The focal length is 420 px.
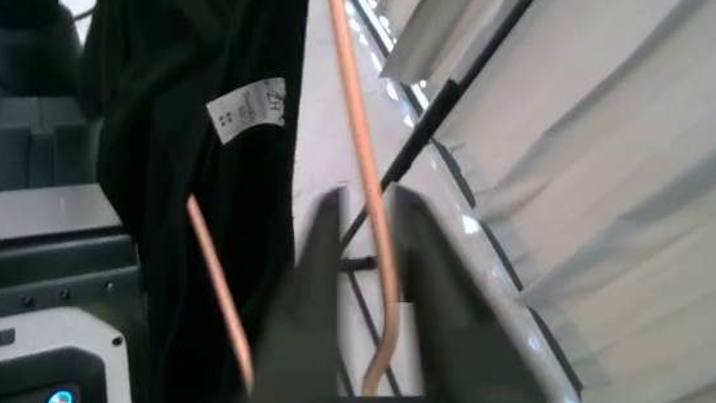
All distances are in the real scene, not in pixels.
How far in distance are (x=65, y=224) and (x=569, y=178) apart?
1.588 m

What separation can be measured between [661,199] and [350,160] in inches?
41.94

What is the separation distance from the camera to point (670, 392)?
4.029ft

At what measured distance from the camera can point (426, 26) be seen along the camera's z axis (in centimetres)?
200.1

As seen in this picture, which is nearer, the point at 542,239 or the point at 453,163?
the point at 542,239

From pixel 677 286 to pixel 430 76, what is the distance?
4.627ft

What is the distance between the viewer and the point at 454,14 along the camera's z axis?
1967mm

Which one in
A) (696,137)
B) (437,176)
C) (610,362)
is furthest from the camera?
(437,176)

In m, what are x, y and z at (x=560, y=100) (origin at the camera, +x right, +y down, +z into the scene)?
(0.729, -0.366, 1.552)

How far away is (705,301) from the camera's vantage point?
1.207 m

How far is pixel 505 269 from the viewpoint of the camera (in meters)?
1.720

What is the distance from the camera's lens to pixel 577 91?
4.918 ft

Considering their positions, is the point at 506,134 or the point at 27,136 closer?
the point at 27,136

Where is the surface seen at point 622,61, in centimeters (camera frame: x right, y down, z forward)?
(83.7, -44.4, 137.0)

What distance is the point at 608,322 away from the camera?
142.7 centimetres

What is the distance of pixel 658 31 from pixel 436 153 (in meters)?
0.975

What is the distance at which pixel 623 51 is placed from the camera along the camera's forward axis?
4.487ft

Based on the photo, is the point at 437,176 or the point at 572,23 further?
the point at 437,176

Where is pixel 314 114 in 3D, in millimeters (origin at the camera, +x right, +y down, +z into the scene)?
(-201, -389, 1866)

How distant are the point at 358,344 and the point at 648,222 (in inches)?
37.95

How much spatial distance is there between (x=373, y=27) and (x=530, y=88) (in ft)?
4.133

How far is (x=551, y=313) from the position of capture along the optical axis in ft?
5.164

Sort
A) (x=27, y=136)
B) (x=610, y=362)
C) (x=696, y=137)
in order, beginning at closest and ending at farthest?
(x=27, y=136) → (x=696, y=137) → (x=610, y=362)
